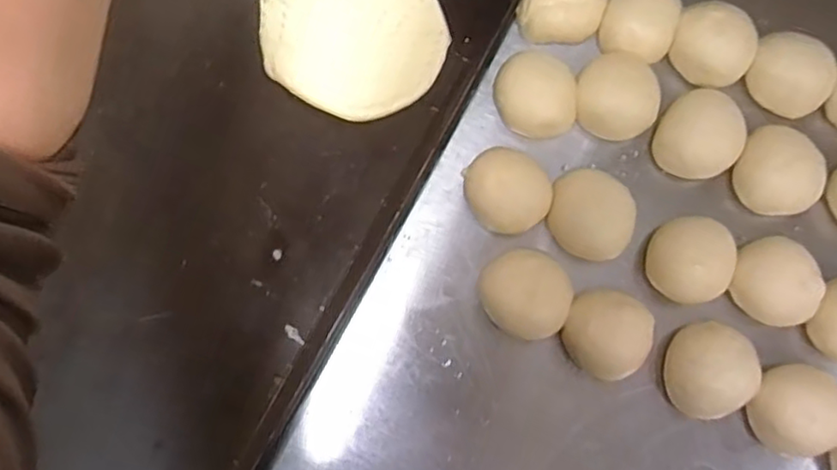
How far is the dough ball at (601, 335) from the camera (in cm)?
45.1
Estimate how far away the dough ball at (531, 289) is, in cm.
45.9
